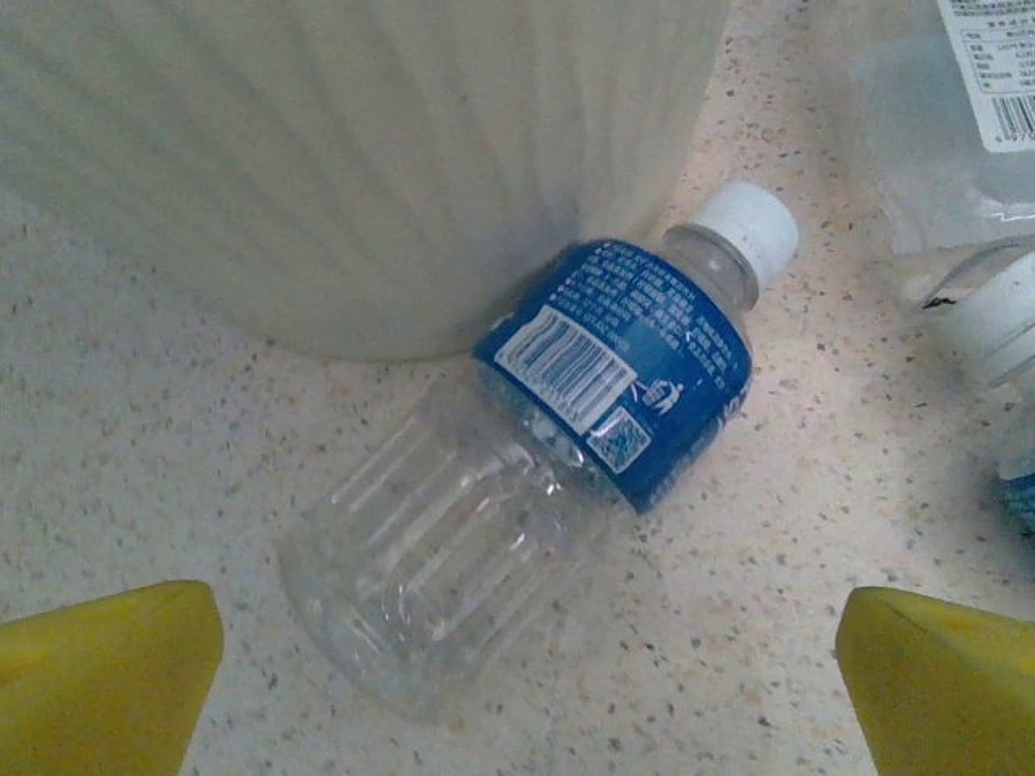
Judging by the image, how wide do you think the blue label is? Answer: 5.7cm
